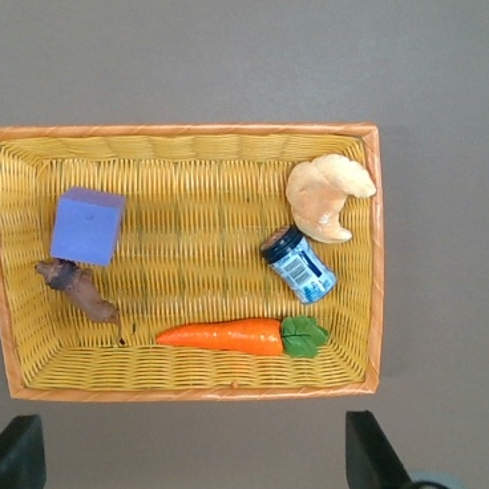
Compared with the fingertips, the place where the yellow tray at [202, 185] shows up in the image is higher.
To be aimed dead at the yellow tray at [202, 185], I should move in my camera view up.
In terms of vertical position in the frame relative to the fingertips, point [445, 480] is further down.
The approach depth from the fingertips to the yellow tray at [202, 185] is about 41cm.
